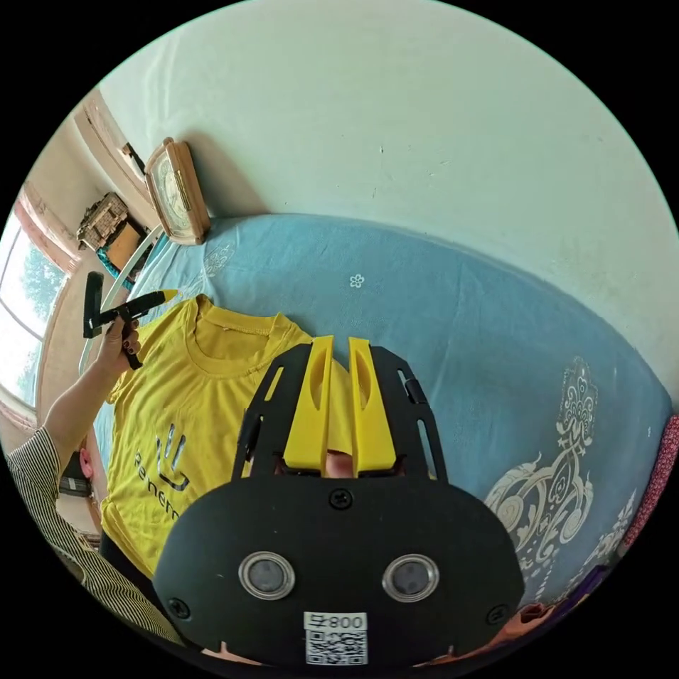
Guess how far the spot at (x=349, y=233) is from the lens. Report lengths in centimeters. Round it. roughly 39 centimetres
The spot at (x=380, y=291): less than 50 centimetres from camera? (Y/N) Y
Which is closest to the camera between the spot at (x=510, y=289) and the spot at (x=389, y=200)? the spot at (x=510, y=289)
Next: the spot at (x=506, y=341) or the spot at (x=357, y=193), which is closer to the camera? the spot at (x=506, y=341)
For this image, determine the depth of the spot at (x=313, y=188). Report lengths in centimeters. Round it. roughly 41 centimetres
Measure the straight-line distance from the spot at (x=380, y=291) to the spot at (x=510, y=289). Report lengths in centimeters. Round it. roughly 24 centimetres
